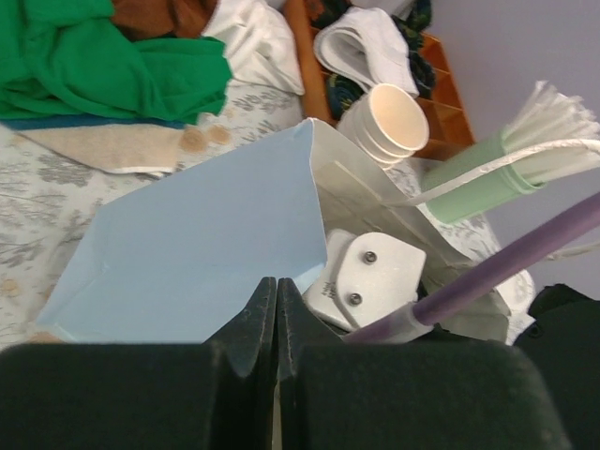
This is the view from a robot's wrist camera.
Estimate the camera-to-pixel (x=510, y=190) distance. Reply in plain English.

About 604 mm from the camera.

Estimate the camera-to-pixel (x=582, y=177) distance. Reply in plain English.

About 707 mm from the camera.

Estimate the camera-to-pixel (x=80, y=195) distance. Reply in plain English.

About 410 mm from the camera.

